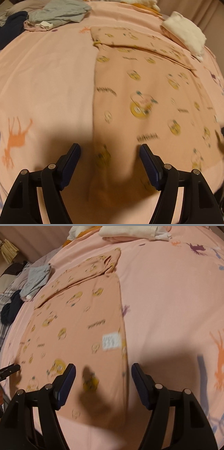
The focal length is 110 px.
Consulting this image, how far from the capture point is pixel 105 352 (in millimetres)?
130

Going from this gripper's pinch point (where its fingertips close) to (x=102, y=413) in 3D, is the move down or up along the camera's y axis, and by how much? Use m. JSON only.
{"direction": "down", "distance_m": 0.050}

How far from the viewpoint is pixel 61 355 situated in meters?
0.161

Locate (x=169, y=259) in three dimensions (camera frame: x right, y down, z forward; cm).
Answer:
(13.3, -17.2, 16.0)

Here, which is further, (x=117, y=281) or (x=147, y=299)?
(x=117, y=281)

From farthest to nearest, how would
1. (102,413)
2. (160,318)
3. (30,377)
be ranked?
(30,377) → (160,318) → (102,413)

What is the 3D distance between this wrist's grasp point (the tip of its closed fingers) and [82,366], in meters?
0.032

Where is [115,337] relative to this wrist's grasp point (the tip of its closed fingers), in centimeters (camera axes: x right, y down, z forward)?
(1.3, -3.9, 0.5)

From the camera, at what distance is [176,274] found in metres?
0.140

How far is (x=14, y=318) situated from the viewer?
50.0cm

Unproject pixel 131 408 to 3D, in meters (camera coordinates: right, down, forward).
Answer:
(0.022, 0.075, 0.093)

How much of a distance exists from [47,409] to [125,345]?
0.103m

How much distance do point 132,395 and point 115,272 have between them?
0.234 meters

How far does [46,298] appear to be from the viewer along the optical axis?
0.996 feet

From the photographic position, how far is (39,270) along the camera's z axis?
45.7 cm

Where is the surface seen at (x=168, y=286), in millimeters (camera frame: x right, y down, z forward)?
(91, -81, 136)

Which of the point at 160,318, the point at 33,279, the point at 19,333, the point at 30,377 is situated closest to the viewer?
the point at 160,318

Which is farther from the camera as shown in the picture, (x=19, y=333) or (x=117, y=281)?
(x=19, y=333)

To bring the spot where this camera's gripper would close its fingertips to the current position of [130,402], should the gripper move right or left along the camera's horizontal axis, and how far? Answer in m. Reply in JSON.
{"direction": "right", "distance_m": 0.028}

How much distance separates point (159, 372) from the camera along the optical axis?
0.097 metres

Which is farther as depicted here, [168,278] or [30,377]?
[30,377]

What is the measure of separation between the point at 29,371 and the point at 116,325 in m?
0.220

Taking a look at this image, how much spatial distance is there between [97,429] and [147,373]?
3.62 inches

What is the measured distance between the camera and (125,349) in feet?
0.402

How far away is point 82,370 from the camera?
133mm

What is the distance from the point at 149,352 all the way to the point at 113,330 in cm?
5.5

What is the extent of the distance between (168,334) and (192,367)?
48 millimetres
